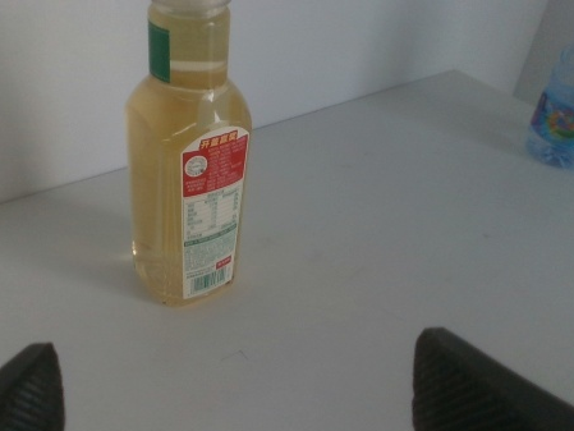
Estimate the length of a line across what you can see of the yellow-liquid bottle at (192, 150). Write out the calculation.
Actual span: about 6.5 cm
Endpoints: (128, 154), (246, 148)
Apparent span = sqrt((246 - 128)^2 + (154 - 148)^2) = 118 px
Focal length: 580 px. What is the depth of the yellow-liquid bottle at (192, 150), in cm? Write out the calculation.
Distance from the camera = focal length * actual span / apparent span = 580 * 6.5 / 118 = 31.9 cm
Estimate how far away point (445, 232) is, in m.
0.45
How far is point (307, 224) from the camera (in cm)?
45.3
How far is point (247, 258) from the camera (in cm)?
41.8
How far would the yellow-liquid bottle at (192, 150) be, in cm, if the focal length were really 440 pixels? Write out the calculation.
Distance from the camera = focal length * actual span / apparent span = 440 * 6.5 / 118 = 24.2 cm
